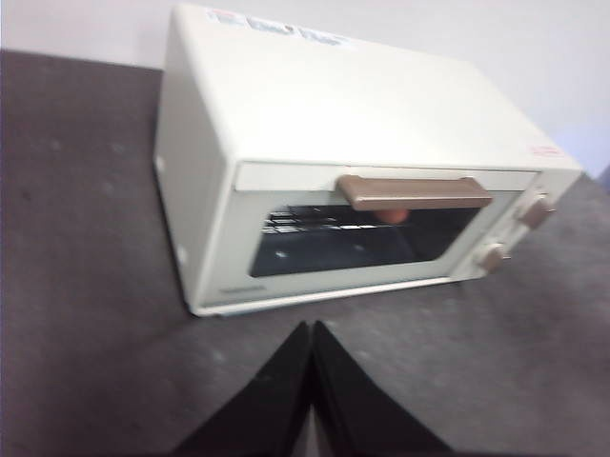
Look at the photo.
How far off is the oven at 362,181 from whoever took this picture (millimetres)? Maybe 311 mm.
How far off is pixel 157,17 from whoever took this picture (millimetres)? Maybe 630 mm.
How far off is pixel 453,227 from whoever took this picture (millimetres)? Maybe 444 mm.
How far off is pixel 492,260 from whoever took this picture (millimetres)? Maybe 494 mm.
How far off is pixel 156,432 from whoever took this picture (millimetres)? Maybe 329 mm.
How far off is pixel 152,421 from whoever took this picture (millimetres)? Maybe 334 mm.
